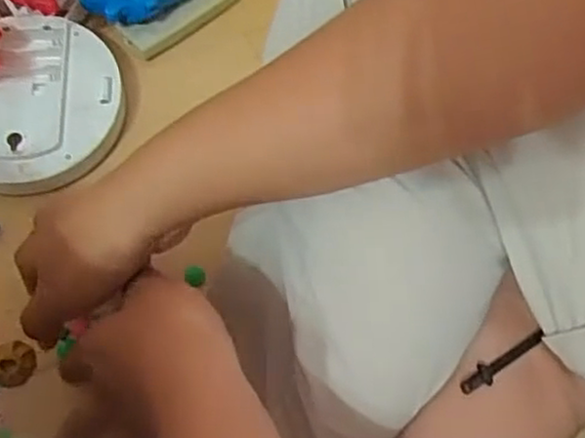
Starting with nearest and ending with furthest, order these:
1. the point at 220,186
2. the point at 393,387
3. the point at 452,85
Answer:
1. the point at 452,85
2. the point at 220,186
3. the point at 393,387

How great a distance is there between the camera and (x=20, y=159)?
1.521 ft

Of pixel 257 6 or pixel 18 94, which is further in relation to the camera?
pixel 257 6

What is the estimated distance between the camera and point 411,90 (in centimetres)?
27.5

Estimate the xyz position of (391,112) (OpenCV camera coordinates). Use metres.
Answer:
(0.039, -0.043, 0.280)

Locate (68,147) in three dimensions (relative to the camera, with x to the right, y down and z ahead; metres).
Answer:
(-0.153, -0.049, 0.471)

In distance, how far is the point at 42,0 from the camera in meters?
0.47

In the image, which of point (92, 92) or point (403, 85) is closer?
point (403, 85)

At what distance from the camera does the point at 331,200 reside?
1.068 ft

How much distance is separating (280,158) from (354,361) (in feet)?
0.35

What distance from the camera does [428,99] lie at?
0.28 meters

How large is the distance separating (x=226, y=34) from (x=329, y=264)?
28.7 centimetres

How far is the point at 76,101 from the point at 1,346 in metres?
0.17

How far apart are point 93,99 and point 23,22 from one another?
8.1cm

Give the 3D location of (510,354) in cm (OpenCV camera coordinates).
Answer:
(11.4, 7.1, 36.9)

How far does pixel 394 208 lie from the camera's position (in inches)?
12.84

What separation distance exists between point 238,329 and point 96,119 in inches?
7.27

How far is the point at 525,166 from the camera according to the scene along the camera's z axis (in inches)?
12.81

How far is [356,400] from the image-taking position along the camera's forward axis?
338 mm

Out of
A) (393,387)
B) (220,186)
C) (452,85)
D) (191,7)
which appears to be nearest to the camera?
(452,85)

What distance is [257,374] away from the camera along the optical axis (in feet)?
1.28

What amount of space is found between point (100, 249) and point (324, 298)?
0.11 meters

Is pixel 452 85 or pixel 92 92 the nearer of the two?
pixel 452 85
